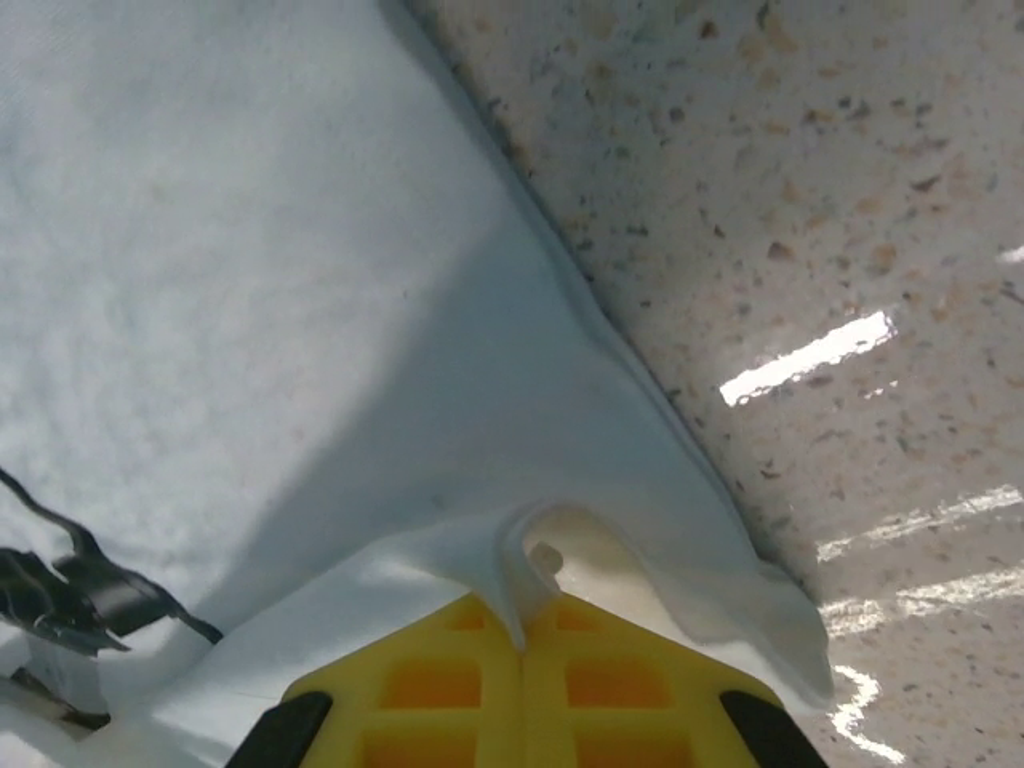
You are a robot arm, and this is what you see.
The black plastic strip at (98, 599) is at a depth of 23 cm.
